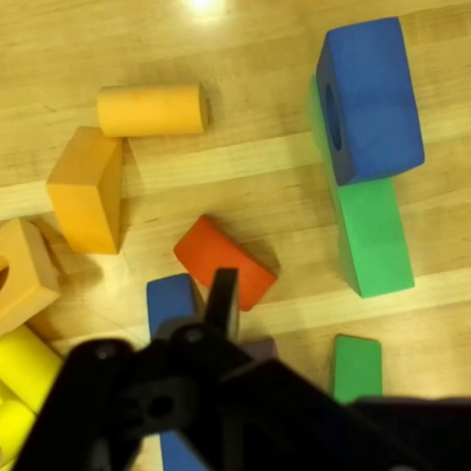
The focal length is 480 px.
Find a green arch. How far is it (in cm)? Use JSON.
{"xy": [375, 235], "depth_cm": 31.3}
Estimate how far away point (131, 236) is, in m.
0.390
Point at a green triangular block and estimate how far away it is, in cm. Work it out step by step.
Pixel: (356, 369)
Opposite edges: (331, 369), (381, 369)
Apparent span = 381 - 331 = 50 px
Real span ~ 3.8 cm
Distance = focal length * real span / apparent span = 480 * 3.8 / 50 = 36.5 cm
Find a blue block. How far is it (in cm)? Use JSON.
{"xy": [378, 104], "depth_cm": 23.6}
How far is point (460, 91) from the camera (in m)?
0.387
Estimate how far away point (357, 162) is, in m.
0.238
